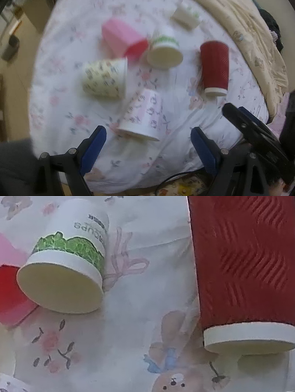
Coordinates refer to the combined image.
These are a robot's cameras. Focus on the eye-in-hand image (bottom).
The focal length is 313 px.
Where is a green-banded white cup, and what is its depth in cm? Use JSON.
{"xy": [68, 265], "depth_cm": 21.5}
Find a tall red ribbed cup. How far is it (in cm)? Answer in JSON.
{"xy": [245, 254], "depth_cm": 16.9}
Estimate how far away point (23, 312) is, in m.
0.283
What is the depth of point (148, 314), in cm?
24.1
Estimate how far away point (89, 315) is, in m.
0.264
